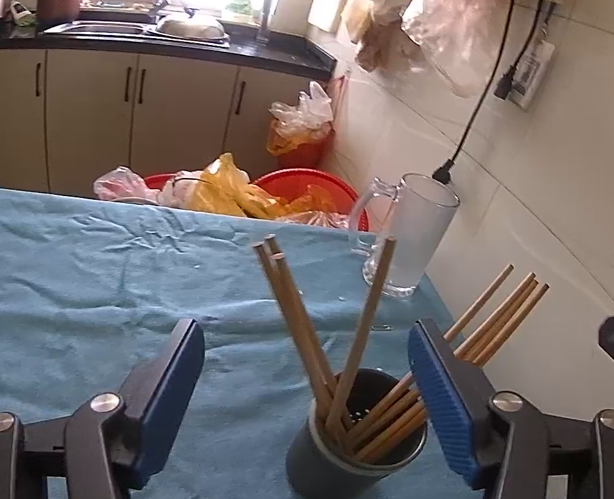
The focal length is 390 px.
Distance, pixel <160, 399> to pixel <325, 79>?
Options: 2099 millimeters | 1399 millimeters

1399 millimeters

what depth is pixel <240, 153> at
Options: 14476 millimeters | 1429 millimeters | 6690 millimeters | 3092 millimeters

1429 millimeters

I'd like to know the distance between pixel <467, 147> and pixel <133, 349>.
Options: 621 millimeters | 298 millimeters | 1298 millimeters

621 millimeters

Estimate, in the real 3D scene, the distance from pixel <574, 122> to pixel <240, 153>.
Options: 1939 millimeters | 1209 millimeters | 470 millimeters | 754 millimeters

1209 millimeters

Compute the depth of pixel <178, 109> in camera coordinates.
Options: 2148 millimeters | 1270 millimeters | 3632 millimeters

1270 millimeters

Give me the depth of pixel <133, 349>.
Options: 168 millimeters | 328 millimeters

328 millimeters

How far is pixel <325, 79> from me, looking through this camera?
Options: 610 millimeters | 132 millimeters | 1312 millimeters | 284 millimeters

1312 millimeters

Checking: how far is pixel <467, 147> from my camera right now?
Options: 927 millimeters | 641 millimeters

641 millimeters

